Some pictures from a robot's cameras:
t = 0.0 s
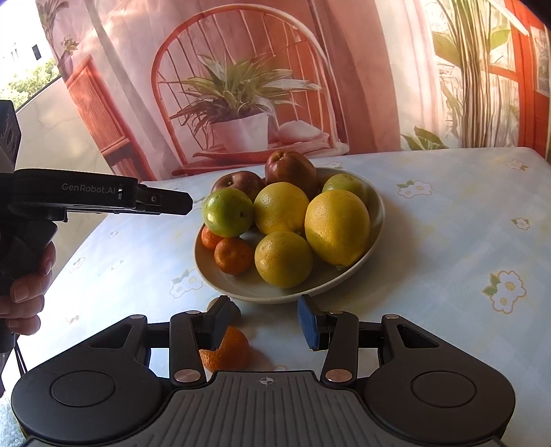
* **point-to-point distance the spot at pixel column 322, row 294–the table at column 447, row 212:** 16.3cm
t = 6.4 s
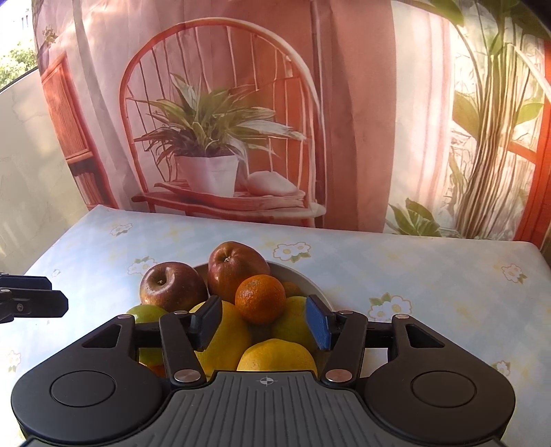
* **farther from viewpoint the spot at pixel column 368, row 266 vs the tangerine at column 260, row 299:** The spot at pixel column 368, row 266
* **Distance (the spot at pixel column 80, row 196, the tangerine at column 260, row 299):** 96.2cm
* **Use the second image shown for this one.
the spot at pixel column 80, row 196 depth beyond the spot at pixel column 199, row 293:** 58.3cm
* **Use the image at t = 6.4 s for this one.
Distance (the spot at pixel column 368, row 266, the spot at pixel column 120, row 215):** 45.6cm
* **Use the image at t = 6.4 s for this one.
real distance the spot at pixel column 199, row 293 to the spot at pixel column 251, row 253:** 5.7cm
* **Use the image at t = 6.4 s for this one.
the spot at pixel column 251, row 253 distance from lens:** 22.4cm
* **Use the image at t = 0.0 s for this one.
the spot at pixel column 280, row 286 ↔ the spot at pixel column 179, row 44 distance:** 52.1cm
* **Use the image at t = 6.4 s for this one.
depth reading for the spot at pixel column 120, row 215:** 46.3cm
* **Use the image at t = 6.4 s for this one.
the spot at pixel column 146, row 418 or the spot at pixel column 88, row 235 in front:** The spot at pixel column 146, row 418
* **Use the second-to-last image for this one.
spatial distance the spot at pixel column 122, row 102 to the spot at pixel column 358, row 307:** 70.5cm
